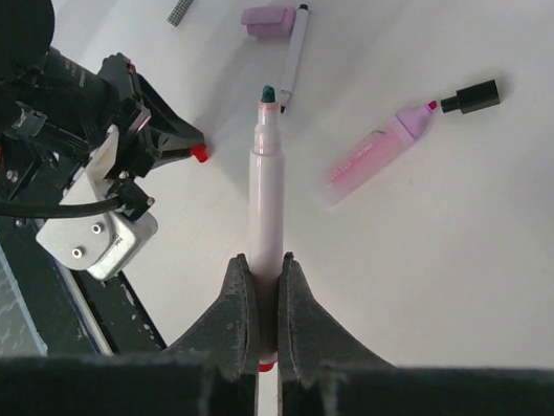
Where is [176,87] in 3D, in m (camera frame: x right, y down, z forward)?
(-0.094, -0.112, 0.422)

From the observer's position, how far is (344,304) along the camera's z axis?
0.306 meters

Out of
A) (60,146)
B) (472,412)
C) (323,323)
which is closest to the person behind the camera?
(472,412)

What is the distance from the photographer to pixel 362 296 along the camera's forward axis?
0.301 m

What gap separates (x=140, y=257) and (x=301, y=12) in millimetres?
249

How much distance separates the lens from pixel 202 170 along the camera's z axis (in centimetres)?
38.8

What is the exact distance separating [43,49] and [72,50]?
365 mm

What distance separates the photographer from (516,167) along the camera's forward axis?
268mm

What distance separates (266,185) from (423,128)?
0.706 ft

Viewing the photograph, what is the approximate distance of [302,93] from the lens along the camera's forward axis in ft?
1.155

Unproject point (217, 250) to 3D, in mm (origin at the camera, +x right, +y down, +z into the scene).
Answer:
(-48, 35, 367)

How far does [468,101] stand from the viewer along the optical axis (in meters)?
0.280

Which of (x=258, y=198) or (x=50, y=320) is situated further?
(x=50, y=320)

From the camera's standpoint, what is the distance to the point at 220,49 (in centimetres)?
40.2

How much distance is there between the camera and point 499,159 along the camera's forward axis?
27.4 cm

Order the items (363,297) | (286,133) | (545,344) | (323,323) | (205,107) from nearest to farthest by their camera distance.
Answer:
(323,323)
(545,344)
(363,297)
(286,133)
(205,107)

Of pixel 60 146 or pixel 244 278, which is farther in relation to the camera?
pixel 60 146

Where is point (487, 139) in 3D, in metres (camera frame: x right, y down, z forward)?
(0.130, -0.042, 0.279)

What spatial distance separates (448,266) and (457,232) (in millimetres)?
22

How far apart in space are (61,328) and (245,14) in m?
0.341

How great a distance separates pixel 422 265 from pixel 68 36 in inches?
18.67

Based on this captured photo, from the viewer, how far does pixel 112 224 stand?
22.8 cm

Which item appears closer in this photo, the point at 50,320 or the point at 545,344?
the point at 545,344
